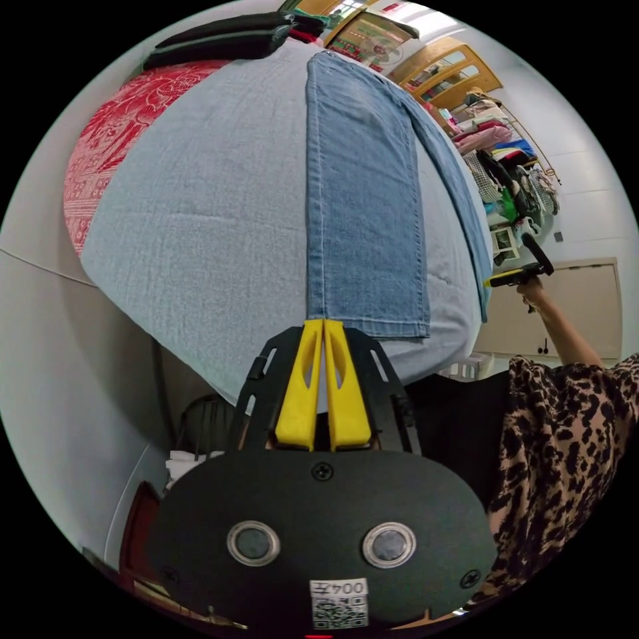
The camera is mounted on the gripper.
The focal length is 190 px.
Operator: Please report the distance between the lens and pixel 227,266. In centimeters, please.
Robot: approximately 14 centimeters
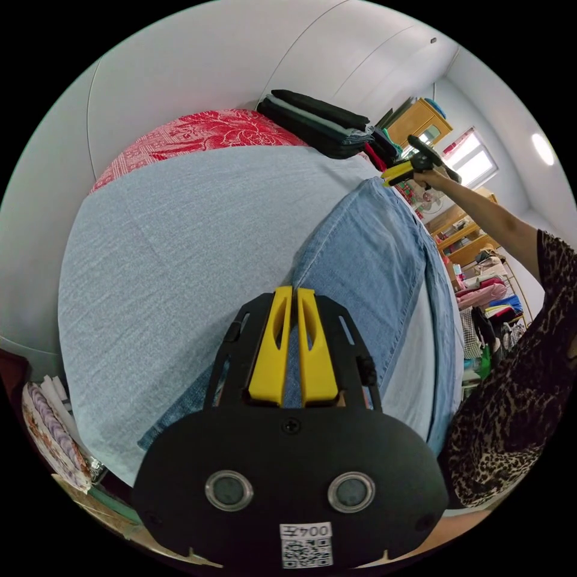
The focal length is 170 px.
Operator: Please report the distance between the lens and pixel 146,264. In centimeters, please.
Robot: approximately 11 centimeters
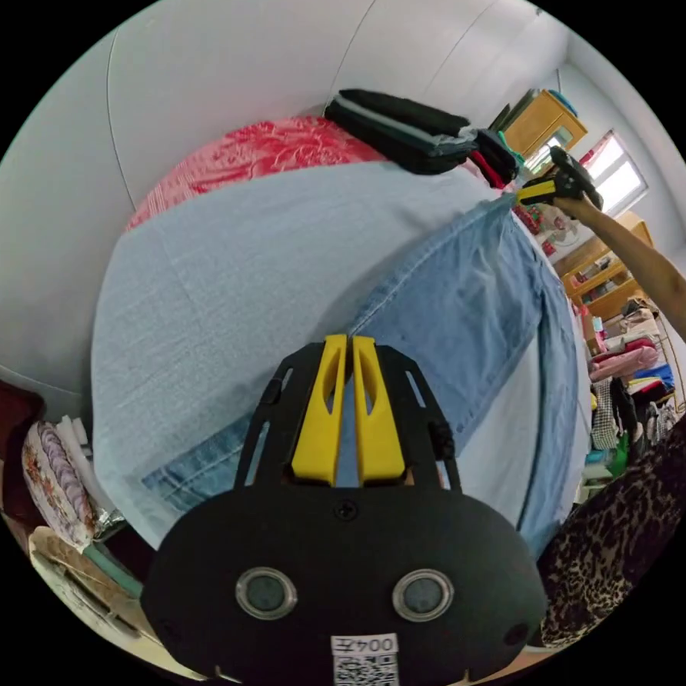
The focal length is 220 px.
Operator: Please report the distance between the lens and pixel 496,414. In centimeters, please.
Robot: approximately 24 centimeters
